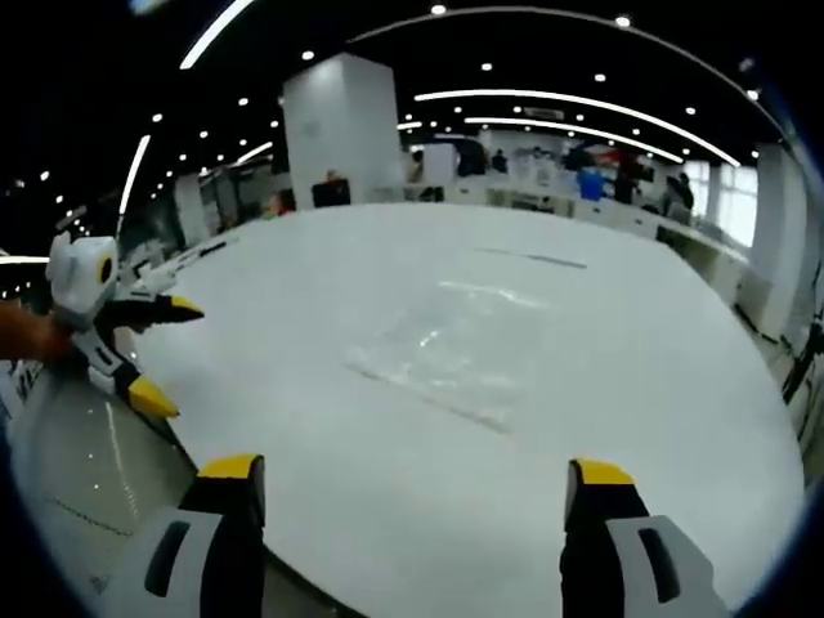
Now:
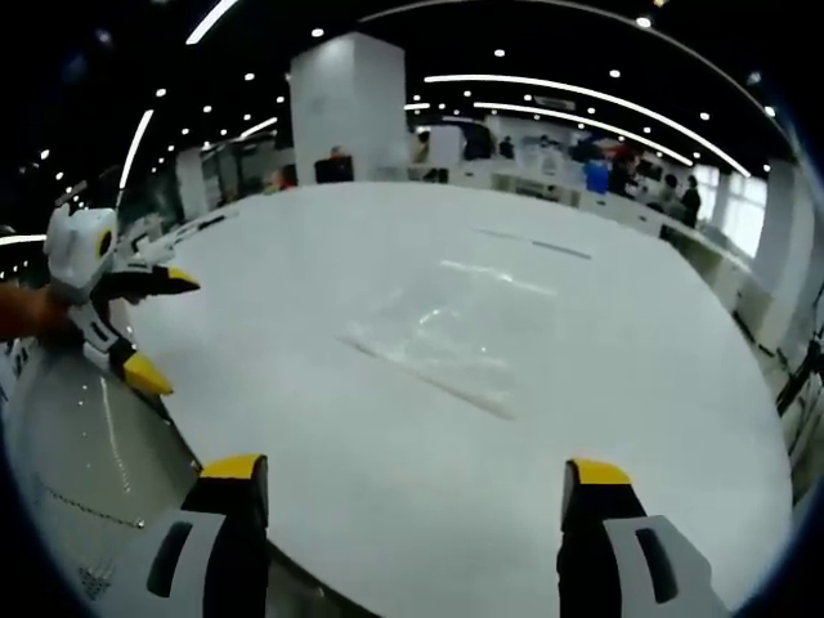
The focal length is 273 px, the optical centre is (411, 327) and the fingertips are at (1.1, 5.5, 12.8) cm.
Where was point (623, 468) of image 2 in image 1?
[626, 468]
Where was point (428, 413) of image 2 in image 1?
[430, 432]
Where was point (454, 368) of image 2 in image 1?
[455, 387]
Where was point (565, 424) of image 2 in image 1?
[565, 434]
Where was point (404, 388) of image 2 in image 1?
[407, 409]
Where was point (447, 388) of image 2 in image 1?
[448, 406]
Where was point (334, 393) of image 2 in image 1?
[337, 415]
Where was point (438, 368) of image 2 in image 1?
[440, 388]
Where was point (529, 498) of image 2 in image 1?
[530, 510]
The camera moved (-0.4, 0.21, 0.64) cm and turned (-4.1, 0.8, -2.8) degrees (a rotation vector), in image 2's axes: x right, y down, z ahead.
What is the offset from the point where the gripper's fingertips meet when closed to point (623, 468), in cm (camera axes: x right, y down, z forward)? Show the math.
In image 1: (626, 468)
Lens distortion: noticeable, but triangulation still works here
Without the rotation = (626, 468) rotated by (4.1, -0.8, 2.8) degrees = (606, 452)
Parallax in x = 606 − 623 = -17 px
Pixels from centre = 606 − 411 = 195 px
Depth = (focal length × move right − pixels from centre × move ahead) ÷ parallax = (273 × (-0.4) − 195 × 0.64) ÷ (-17) = (-109.2 − 124.8) ÷ (-17) = -234 ÷ (-17) = 13.8 cm
Right of the camera ≈ 16.0 cm
Down from the camera ≈ 10.6 cm
Offset = (right, down, depth) − fingertips = (16.0, 10.6, 13.8) − (1.1, 5.5, 12.8) = (14.9, 5.1, 1.0) cm
If I closed now, would that point be between the fingertips? no
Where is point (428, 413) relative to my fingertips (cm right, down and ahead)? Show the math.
In image 1: (430, 432)
Lens distortion: small
Without the rotation = (430, 432) rotated by (4.1, -0.8, 2.8) degrees = (421, 411)
Parallax in x = 421 − 428 = -7 px, too small to triangulate
Depth by eye ≈ 19.7 cm
Right of the camera ≈ 1.3 cm
Down from the camera ≈ 6.5 cm
Offset = (right, down, depth) − fingertips = (1.3, 6.5, 19.7) − (1.1, 5.5, 12.8) = (0.2, 1.0, 6.9) cm
If I closed now, would that point be between the fingertips? no
